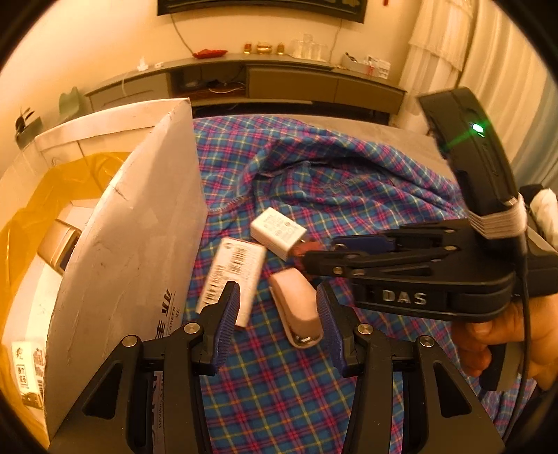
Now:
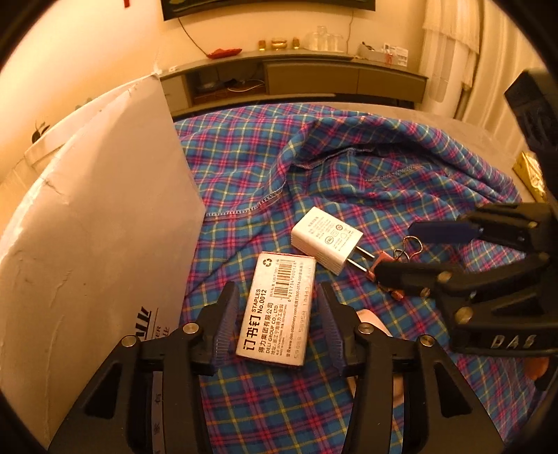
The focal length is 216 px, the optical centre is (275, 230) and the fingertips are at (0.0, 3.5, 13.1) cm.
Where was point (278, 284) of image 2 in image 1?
[234, 263]
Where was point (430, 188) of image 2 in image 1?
[375, 195]
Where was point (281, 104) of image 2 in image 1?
[254, 116]
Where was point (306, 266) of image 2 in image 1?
[257, 252]
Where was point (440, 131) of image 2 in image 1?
[389, 147]
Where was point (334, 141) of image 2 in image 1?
[293, 156]
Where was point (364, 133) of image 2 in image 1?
[319, 150]
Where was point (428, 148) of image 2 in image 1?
[376, 162]
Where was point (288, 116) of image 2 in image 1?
[258, 129]
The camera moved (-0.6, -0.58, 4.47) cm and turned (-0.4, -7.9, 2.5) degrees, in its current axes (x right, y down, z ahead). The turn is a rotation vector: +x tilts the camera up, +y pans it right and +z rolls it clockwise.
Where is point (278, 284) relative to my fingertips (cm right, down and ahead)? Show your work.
Match in image 1: (234, 263)
Lens distortion: small
Without the rotation = (234, 263) rotated by (0.4, 7.9, -2.5) degrees = (266, 262)
Parallax in y = 262 - 284 = -22 px
Pixels from centre = 262 - 230 = 32 px
Depth = (focal length * move down - pixels from centre * move ahead) / parallax = (216 * (-0.58) - 32 * 4.47) / (-22) = (-125.28 - 143.04) / (-22) = -268.32 / (-22) = 12.2 cm
Right of the camera = (x - centre x) * depth / focal length = (278 - 275) * 12.2 / 216 = 0.2 cm
Down from the camera = (y - centre y) * depth / focal length = (284 - 230) * 12.2 / 216 = 3.0 cm
From the fingertips = (right, down, depth) - fingertips = (0.2, 3.0, 12.2) - (0.0, 3.5, 13.1) = (0.2, -0.5, -0.9) cm
Between the fingers? yes
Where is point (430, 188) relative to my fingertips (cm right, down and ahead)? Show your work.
Match in image 1: (375, 195)
Lens distortion: too large to triangulate
Depth: about 17.2 cm
Right of the camera: about 15.5 cm
Down from the camera: about -4.2 cm
From the fingertips = (right, down, depth) - fingertips = (15.5, -4.2, 17.2) - (0.0, 3.5, 13.1) = (15.5, -7.7, 4.1) cm
Between the fingers? no
